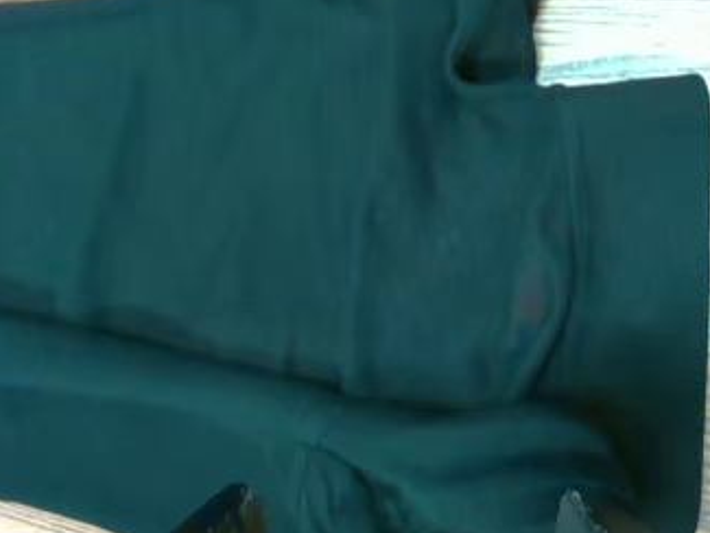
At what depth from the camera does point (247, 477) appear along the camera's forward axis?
1.205 ft

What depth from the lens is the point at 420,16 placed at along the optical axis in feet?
1.026

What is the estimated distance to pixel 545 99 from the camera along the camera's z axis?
30.8cm

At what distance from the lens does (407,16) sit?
316 millimetres

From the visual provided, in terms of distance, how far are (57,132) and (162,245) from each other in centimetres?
10.2

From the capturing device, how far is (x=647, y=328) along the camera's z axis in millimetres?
297

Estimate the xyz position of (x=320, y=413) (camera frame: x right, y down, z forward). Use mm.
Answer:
(-16, 70, 341)

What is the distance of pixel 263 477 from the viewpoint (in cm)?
36.3

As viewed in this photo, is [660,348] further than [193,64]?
No

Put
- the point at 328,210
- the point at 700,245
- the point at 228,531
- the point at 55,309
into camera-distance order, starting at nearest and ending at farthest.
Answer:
the point at 228,531 < the point at 700,245 < the point at 328,210 < the point at 55,309

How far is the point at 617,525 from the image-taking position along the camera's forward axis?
7.7 cm

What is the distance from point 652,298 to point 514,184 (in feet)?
0.255

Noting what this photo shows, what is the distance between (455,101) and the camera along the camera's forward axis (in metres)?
0.318

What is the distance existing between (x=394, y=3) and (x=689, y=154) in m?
0.147

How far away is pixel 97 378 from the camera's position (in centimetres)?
39.4

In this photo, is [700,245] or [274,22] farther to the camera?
[274,22]

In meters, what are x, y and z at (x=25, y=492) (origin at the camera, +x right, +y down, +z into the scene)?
(-0.191, 0.132, 0.427)

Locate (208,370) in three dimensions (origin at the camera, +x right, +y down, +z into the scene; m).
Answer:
(-0.075, 0.054, 0.374)

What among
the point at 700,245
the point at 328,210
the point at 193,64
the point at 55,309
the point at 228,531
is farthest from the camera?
the point at 55,309

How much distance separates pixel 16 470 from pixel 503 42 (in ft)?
1.191

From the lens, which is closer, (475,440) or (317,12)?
(475,440)

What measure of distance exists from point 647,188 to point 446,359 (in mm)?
117

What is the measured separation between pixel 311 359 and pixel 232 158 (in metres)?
0.115
